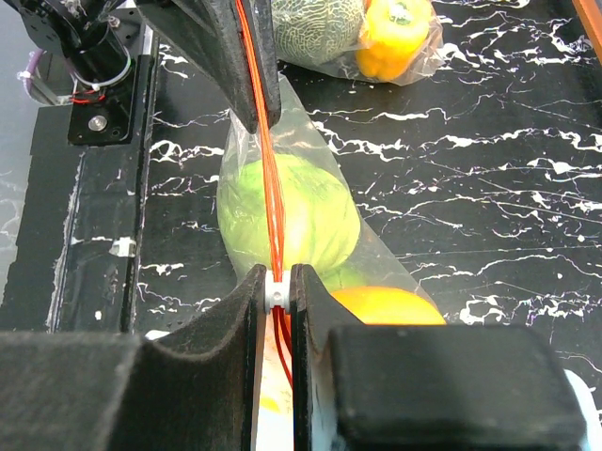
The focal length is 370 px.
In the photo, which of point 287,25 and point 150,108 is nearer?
point 287,25

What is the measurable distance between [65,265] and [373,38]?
1.255 feet

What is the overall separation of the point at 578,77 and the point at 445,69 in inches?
6.14

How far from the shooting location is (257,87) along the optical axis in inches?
5.32

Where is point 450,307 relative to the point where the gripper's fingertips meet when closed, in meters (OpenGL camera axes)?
(0.148, -0.058, -0.198)

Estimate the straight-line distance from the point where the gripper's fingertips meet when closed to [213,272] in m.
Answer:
0.23

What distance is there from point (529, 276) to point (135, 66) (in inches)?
19.28

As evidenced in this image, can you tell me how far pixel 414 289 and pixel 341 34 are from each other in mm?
264

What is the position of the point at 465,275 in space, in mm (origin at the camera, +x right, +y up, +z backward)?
(158, -45, -357)

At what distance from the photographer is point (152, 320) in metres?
0.35

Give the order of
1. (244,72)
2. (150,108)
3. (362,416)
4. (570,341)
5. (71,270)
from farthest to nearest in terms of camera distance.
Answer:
(150,108)
(71,270)
(570,341)
(244,72)
(362,416)

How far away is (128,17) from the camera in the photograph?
0.47 m

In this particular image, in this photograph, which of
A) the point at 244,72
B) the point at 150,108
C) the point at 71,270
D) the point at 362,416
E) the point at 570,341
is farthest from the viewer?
the point at 150,108

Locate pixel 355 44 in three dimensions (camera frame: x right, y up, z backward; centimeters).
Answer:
(5.4, 18.8, -37.5)

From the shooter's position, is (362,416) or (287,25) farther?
(287,25)

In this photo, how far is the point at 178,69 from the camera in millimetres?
445

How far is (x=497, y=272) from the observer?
0.36 m

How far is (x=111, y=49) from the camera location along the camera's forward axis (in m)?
0.40

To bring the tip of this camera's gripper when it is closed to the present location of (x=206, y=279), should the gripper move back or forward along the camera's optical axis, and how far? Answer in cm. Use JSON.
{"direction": "forward", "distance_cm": 21.1}

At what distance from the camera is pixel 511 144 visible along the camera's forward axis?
404 millimetres

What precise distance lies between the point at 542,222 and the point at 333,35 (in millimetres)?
284

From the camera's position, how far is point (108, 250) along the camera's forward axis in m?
0.37

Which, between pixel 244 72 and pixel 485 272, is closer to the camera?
pixel 244 72

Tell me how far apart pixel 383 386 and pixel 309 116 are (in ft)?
1.36

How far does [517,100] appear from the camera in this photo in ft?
1.39

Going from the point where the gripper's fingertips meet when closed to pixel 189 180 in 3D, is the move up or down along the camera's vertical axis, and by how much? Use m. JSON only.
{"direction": "up", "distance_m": 0.068}

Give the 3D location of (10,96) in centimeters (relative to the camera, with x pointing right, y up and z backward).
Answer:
(-34.8, 15.9, -43.8)
